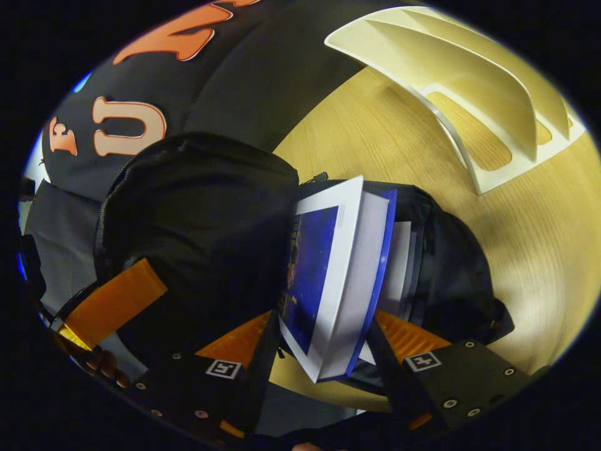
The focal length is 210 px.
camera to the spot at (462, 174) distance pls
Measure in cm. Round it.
Around 16 centimeters
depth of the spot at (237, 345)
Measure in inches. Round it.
Around 3 inches
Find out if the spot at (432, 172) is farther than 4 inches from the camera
Yes
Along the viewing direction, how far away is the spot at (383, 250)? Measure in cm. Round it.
Around 11 centimeters
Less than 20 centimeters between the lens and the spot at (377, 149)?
No
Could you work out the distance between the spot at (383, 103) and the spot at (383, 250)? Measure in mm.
Around 331 millimeters
